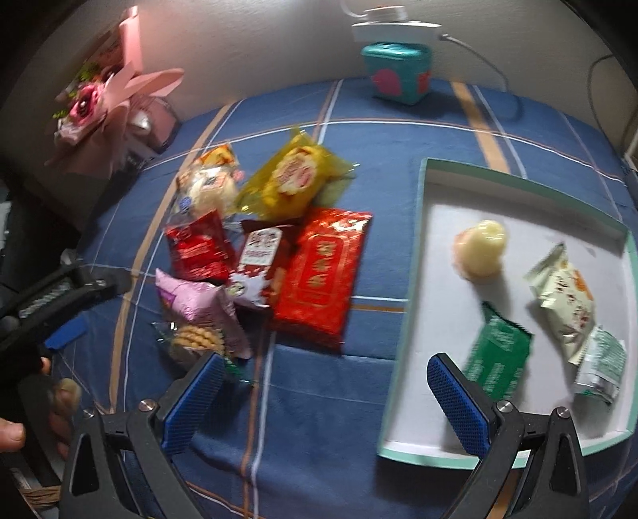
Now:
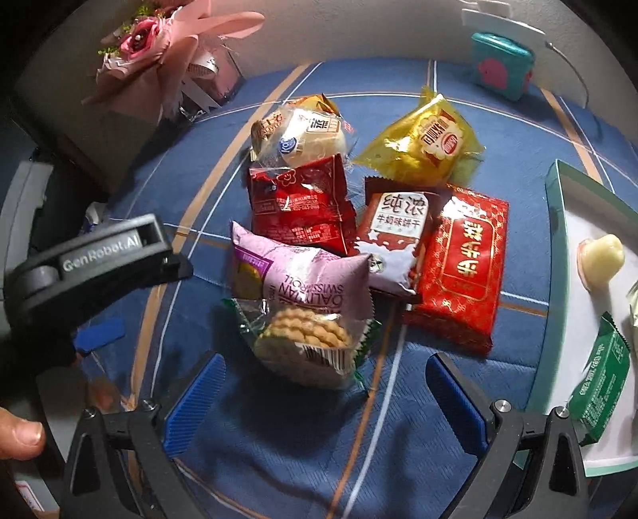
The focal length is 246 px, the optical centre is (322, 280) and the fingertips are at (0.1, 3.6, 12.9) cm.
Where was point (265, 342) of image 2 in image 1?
[173, 349]
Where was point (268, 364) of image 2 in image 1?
[181, 365]
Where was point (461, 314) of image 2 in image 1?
[308, 319]
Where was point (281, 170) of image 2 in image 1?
[181, 227]
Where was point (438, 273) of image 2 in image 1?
[293, 288]
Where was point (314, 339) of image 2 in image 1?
[195, 344]
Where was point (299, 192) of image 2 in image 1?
[194, 242]
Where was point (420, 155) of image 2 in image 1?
[276, 195]
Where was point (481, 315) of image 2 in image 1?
[327, 319]
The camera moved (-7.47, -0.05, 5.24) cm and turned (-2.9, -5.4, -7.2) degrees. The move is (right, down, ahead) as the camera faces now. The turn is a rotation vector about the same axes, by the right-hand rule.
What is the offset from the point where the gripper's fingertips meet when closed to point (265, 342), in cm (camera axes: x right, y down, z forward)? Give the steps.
In image 1: (173, 349)
Lens distortion: too large to triangulate
Estimated depth ≈ 11.6 cm
Right of the camera = (x − centre x) × depth ÷ focal length = (265 − 322) × 11.6 ÷ 246 = -2.7 cm
Down from the camera = (y − centre y) × depth ÷ focal length = (342 − 280) × 11.6 ÷ 246 = 2.9 cm
Offset = (right, down, depth) − fingertips = (-2.7, 2.9, 11.6) − (0.1, 3.6, 12.9) = (-2.8, -0.7, -1.3) cm
Would the fingertips close on that exact spot? maybe
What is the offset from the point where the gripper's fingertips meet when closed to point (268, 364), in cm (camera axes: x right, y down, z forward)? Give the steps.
In image 1: (181, 365)
Lens distortion: too large to triangulate
Estimated depth ≈ 12.6 cm
Right of the camera ≈ -3.0 cm
Down from the camera ≈ 4.6 cm
Offset = (right, down, depth) − fingertips = (-3.0, 4.6, 12.6) − (0.1, 3.6, 12.9) = (-3.1, 1.0, -0.3) cm
Would the fingertips close on that exact spot? maybe
